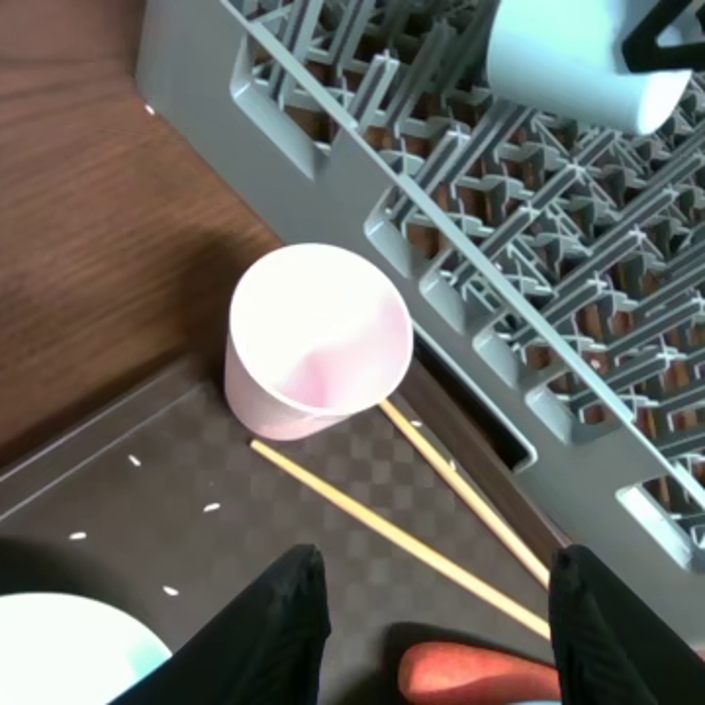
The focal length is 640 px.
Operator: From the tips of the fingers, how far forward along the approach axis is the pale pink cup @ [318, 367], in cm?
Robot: 21.7 centimeters.
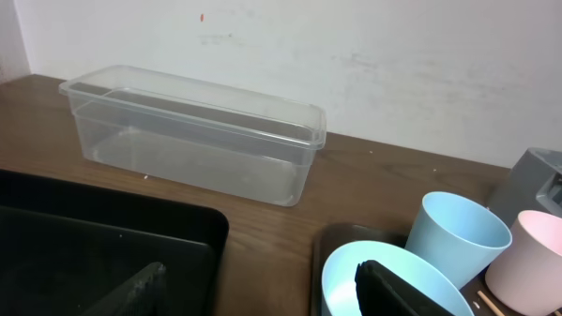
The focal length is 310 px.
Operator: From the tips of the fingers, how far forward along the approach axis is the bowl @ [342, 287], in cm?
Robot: 13.4 centimeters.
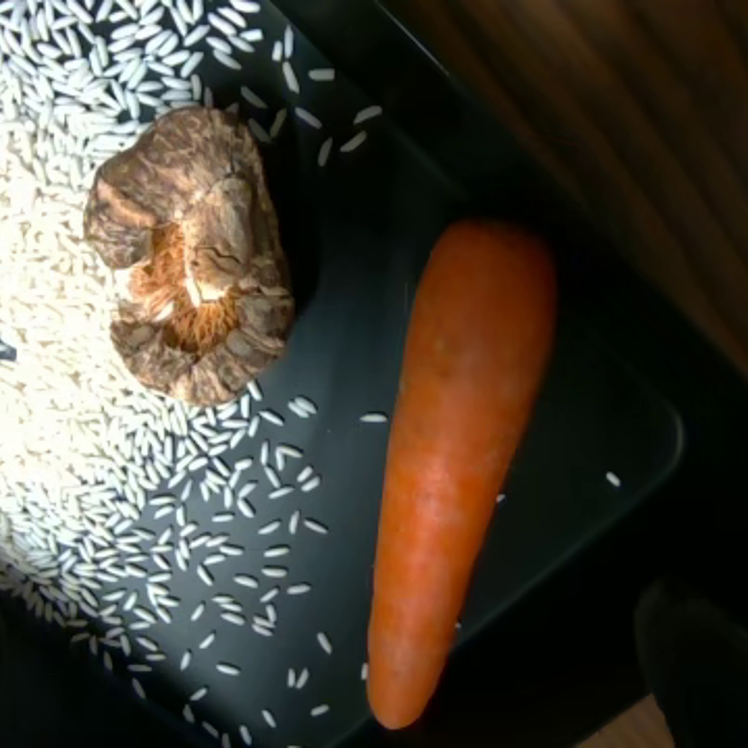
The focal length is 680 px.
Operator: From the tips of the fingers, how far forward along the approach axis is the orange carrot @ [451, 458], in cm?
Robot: 5.1 centimeters.
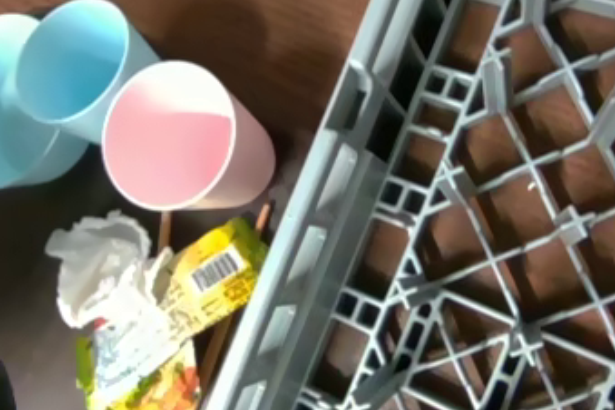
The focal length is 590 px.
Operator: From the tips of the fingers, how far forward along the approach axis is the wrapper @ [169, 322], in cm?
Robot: 18.8 centimeters.
